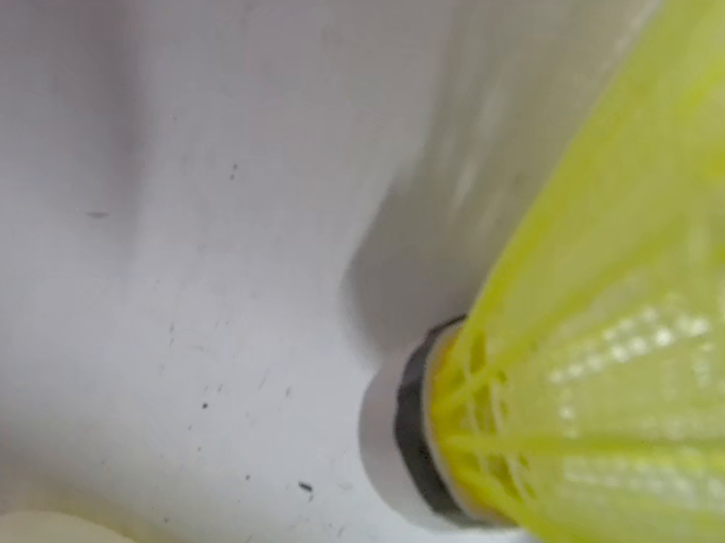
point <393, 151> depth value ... 10.3 cm
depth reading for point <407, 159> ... 10.4 cm
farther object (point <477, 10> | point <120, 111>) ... point <120, 111>
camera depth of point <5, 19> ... 10.9 cm
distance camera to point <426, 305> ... 11.7 cm
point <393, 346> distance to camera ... 12.3 cm
